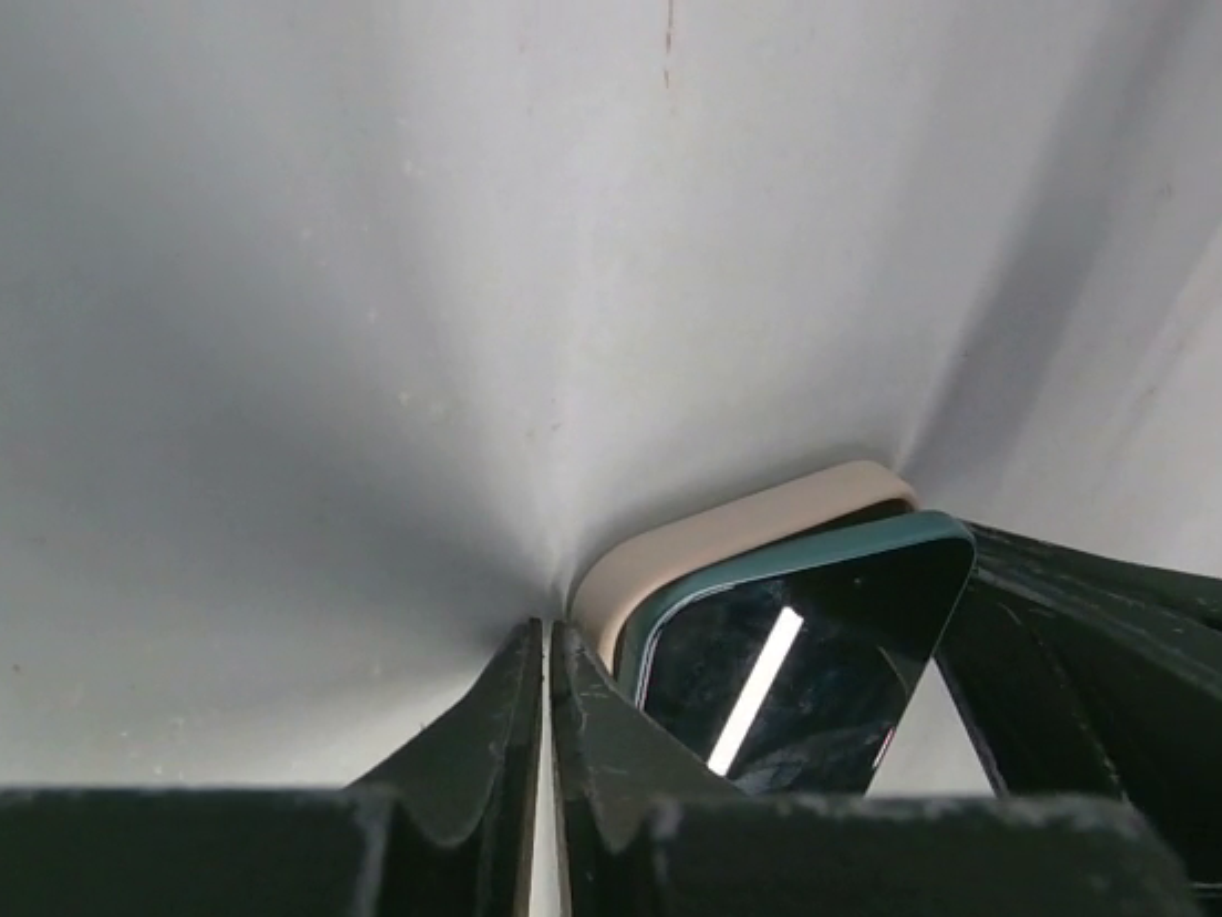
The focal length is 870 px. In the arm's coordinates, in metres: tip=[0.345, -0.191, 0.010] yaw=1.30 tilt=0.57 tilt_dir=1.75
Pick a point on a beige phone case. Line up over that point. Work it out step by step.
Beige phone case: at (663, 554)
Going straight down, the gripper lands at: (534, 634)
Gap right in the picture ≈ 0.023 m
Gap up in the picture ≈ 0.013 m
Picture right, in the arm's axes = (cos(yaw), sin(yaw)) = (cos(1.30), sin(1.30)) = (0.267, 0.964)
Picture up, in the arm's axes = (-sin(yaw), cos(yaw)) = (-0.964, 0.267)
Move = gap right * picture right + gap up * picture up = 0.023 * (0.267, 0.964) + 0.013 * (-0.964, 0.267) = (-0.006, 0.026) m
Target = tip + move = (0.345, -0.191) + (-0.006, 0.026) = (0.339, -0.165) m
Distance to move = sqrt((-0.006)^2 + 0.026^2) = 0.027 m
Lined up before the move (within 0.02 m)? 0.027 >= 0.02, so no
